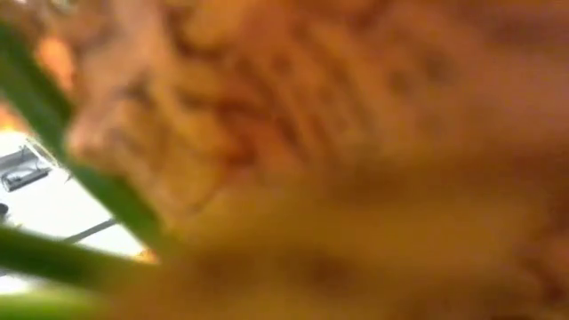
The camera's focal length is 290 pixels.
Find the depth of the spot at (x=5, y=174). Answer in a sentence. The spot at (x=5, y=174) appears at a camera distance of 2.32m.
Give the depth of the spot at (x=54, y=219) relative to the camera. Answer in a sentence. The spot at (x=54, y=219) lies at roughly 1.90m from the camera.
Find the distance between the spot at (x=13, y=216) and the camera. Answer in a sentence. The spot at (x=13, y=216) is at a depth of 1.96m.
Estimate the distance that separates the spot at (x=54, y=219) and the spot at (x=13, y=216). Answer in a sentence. The Euclidean distance from the spot at (x=54, y=219) to the spot at (x=13, y=216) measures 0.34m.
